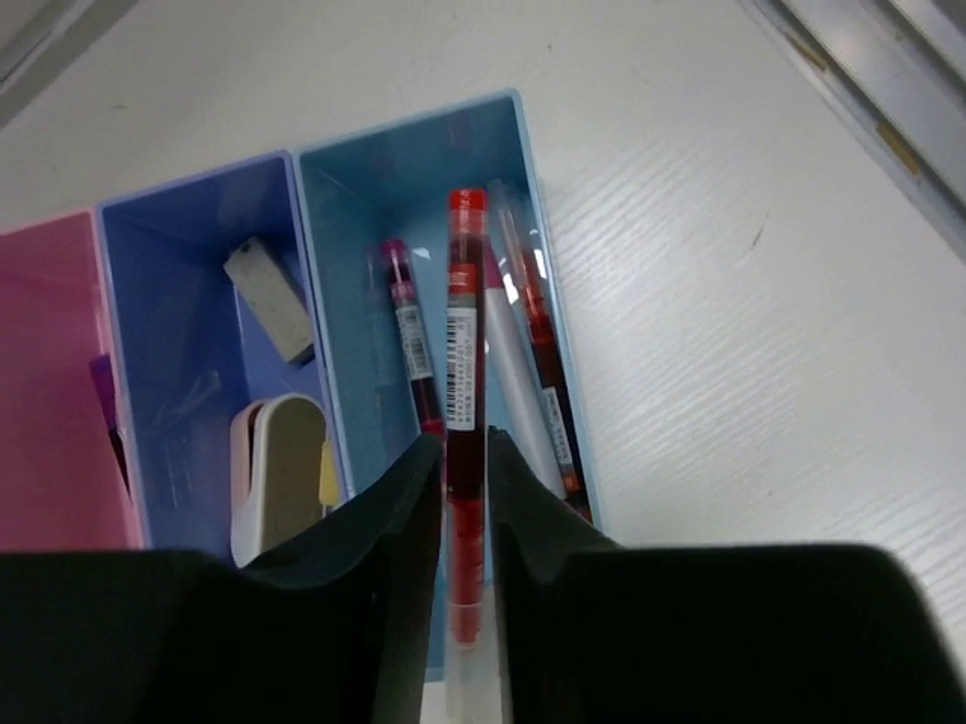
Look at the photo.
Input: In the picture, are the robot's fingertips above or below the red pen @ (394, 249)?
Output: In the picture, the robot's fingertips are below the red pen @ (394, 249).
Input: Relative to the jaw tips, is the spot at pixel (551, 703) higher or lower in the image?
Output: The spot at pixel (551, 703) is lower in the image.
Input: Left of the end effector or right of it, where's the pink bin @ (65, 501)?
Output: Easy: left.
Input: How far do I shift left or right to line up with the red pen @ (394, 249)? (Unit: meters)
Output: Around 0.032 meters to the left.
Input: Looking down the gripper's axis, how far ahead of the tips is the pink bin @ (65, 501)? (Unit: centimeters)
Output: I'd say 3.5 centimeters.
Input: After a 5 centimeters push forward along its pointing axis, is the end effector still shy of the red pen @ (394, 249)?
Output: Yes
